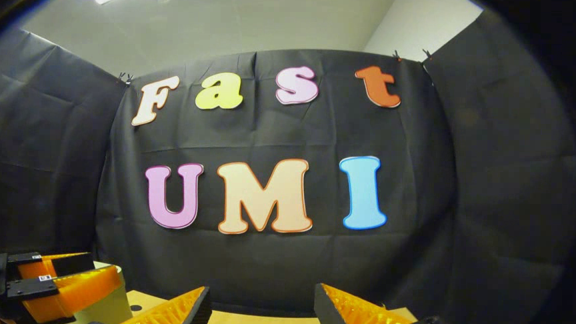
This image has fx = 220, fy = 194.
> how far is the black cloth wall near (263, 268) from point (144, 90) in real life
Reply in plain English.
The vector from point (144, 90) to the black cloth wall near (263, 268) has a length of 1.299 m.
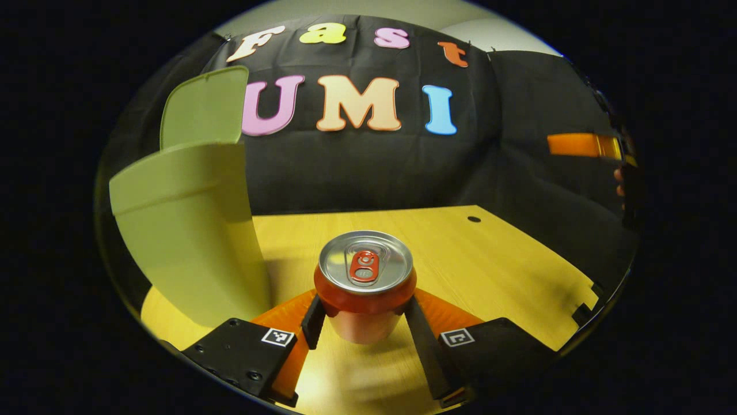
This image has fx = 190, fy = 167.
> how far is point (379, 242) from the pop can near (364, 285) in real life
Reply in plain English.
The vector from the pop can near (364, 285) to point (379, 242) has a length of 0.036 m.
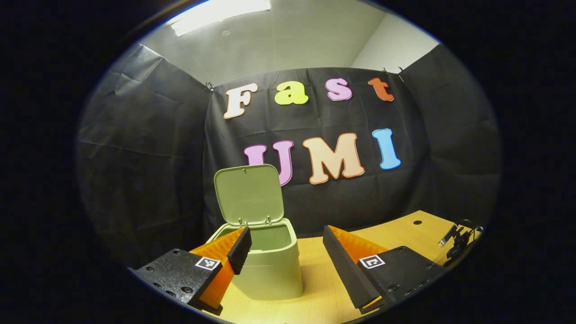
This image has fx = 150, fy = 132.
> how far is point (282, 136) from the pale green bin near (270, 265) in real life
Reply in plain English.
The vector from the pale green bin near (270, 265) to point (282, 136) has a length of 0.723 m.
